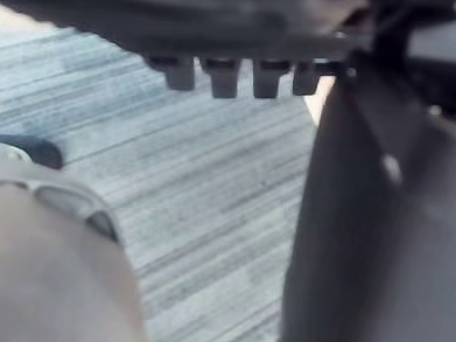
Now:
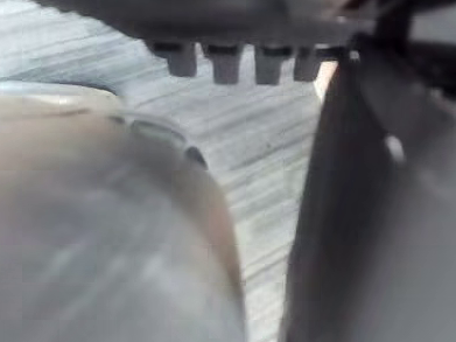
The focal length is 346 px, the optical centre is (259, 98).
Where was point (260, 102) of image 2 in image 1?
[253, 134]
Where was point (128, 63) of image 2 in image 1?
[109, 100]
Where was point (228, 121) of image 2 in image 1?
[217, 159]
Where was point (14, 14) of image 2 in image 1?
out of view
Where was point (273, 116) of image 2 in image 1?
[267, 150]
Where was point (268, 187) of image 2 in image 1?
[263, 229]
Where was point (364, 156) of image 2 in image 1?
on the gripper
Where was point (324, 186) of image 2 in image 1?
on the gripper
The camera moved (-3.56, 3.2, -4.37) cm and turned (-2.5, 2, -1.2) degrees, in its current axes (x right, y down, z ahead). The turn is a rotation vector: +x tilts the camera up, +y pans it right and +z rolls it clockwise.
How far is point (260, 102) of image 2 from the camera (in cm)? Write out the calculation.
In image 1: (253, 134)
Lens distortion: small
With the camera's turn undone = (253, 134) rotated by (2.5, -2, 1.2) degrees = (240, 119)
Parallax in x = 240 - 260 = -20 px
Pixels from centre = 240 - 259 = -19 px
Depth = (focal length * move right - pixels from centre * move ahead) / parallax = (346 * (-3.56) - (-19) * (-4.37)) / (-20) = (-1231.76 - 83.03) / (-20) = -1314.79 / (-20) = 65.7 cm
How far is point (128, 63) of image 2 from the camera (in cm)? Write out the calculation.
In image 1: (109, 100)
Lens distortion: small
With the camera's turn undone = (109, 100) rotated by (2.5, -2, 1.2) degrees = (94, 81)
Parallax in x = 94 - 128 = -34 px
Pixels from centre = 94 - 259 = -165 px
Depth = (focal length * move right - pixels from centre * move ahead) / parallax = (346 * (-3.56) - (-165) * (-4.37)) / (-34) = (-1231.76 - 721.05) / (-34) = -1952.81 / (-34) = 57.4 cm
